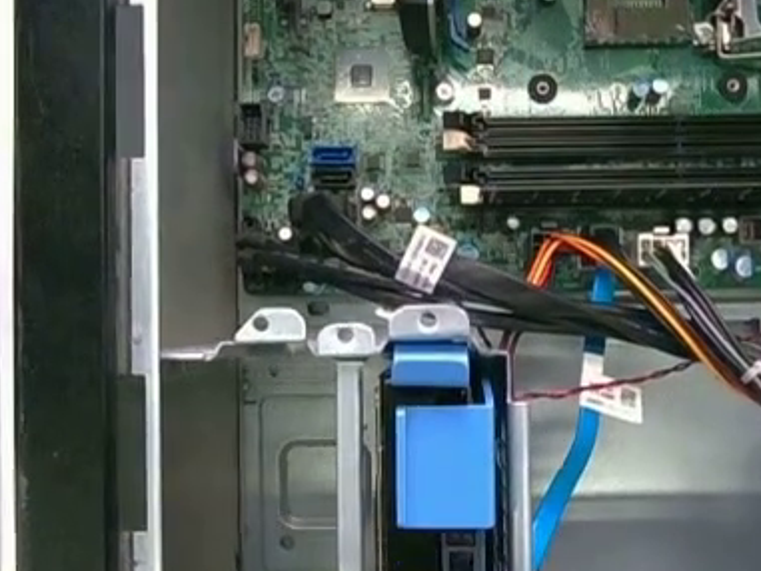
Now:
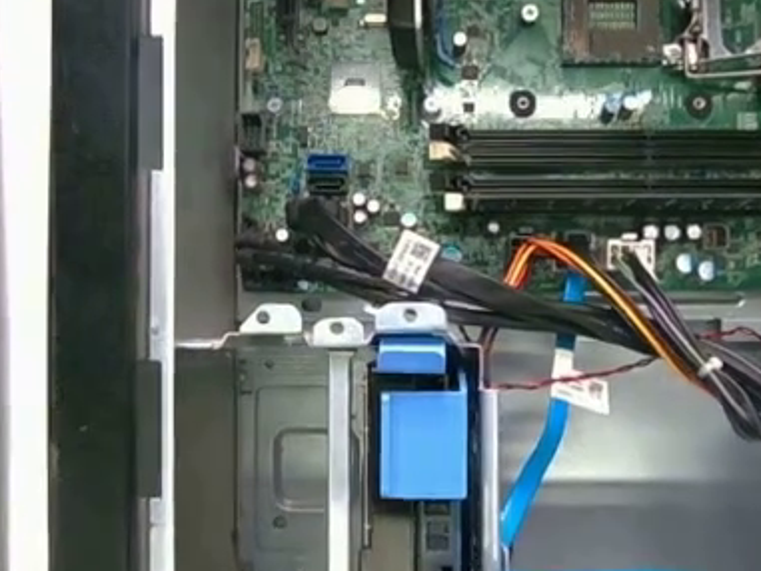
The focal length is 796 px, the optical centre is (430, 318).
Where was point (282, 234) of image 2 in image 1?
[285, 233]
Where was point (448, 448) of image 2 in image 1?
[471, 466]
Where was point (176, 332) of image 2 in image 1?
[162, 342]
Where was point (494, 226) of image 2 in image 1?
[513, 221]
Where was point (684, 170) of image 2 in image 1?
[717, 158]
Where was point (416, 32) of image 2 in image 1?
[428, 10]
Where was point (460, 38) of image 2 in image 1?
[475, 20]
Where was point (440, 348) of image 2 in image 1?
[462, 356]
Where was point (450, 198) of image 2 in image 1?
[466, 191]
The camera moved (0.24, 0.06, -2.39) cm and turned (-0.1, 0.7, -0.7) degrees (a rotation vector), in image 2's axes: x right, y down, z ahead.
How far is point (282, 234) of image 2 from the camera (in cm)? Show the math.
Same point in image 1: (285, 233)
Lens distortion: small
Without the rotation = (285, 233) rotated by (0.1, -0.7, 0.7) degrees = (276, 230)
Disparity in x = 276 − 282 = -6 px, too small to triangulate
Depth ≈ 33.1 cm
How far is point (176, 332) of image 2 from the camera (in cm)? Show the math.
Same point in image 1: (162, 342)
Lens distortion: small
Without the rotation = (162, 342) rotated by (0.1, -0.7, 0.7) degrees = (151, 337)
Disparity in x = 151 − 176 = -25 px
Pixels from centre = 151 − 430 = -279 px
Depth = (focal length × move right − pixels from centre × move ahead) / disparity = (796 × 0.24 − (-279) × (-2.39)) / (-25) = (191.04 − 666.81) / (-25) = -475.77 / (-25) = 19.0 cm
